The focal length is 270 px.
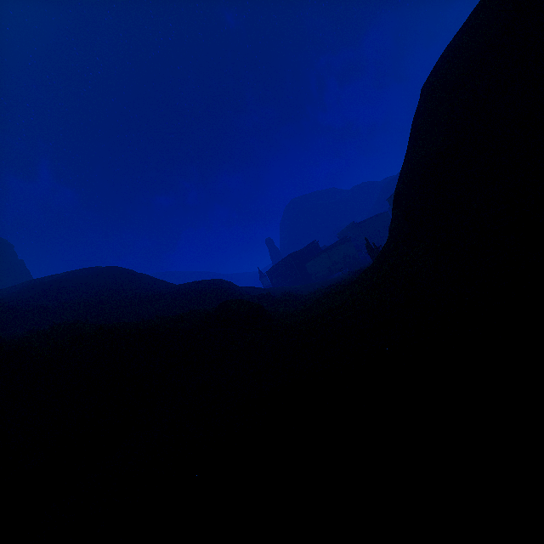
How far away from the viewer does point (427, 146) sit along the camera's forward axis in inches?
614

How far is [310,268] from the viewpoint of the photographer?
247 ft

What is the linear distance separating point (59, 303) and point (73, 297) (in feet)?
14.2

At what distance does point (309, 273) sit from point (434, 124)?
202 feet

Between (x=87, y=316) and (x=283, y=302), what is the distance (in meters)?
22.2

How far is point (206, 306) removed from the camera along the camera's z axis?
34969mm

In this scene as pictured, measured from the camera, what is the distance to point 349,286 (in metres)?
21.5

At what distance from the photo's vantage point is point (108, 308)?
109 ft

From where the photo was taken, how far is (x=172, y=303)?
36.2 metres

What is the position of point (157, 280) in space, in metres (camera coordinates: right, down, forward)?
(-21.67, 1.69, 51.56)

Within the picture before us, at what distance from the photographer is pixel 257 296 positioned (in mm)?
39000

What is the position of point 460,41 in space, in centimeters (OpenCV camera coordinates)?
(1083, -1328, 1565)

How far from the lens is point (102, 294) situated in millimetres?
38500

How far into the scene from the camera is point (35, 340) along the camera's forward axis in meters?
16.5

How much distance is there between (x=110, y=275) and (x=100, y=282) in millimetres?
4058

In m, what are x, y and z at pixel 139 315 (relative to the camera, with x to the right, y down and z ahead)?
(-15.55, 5.15, 32.00)
